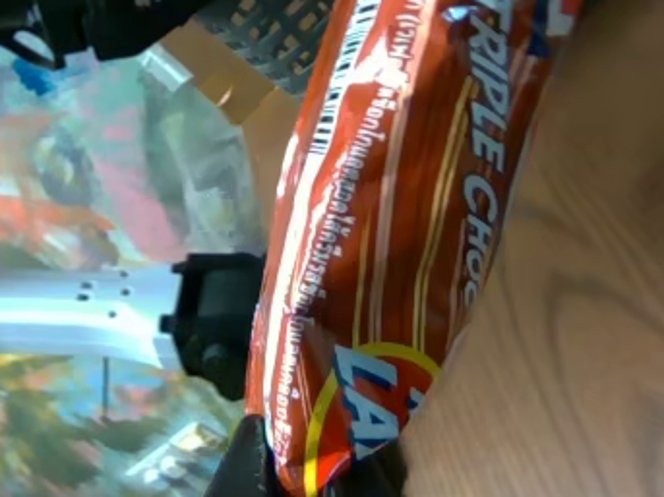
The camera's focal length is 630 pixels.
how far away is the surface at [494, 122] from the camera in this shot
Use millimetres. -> 91 mm
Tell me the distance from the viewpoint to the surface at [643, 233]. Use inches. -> 16.9 in
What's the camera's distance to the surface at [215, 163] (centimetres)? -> 103.1 cm
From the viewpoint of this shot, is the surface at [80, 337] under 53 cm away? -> Yes
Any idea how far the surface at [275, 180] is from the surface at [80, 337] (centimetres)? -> 42.2 cm
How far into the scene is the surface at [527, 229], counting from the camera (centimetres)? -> 49.4 cm
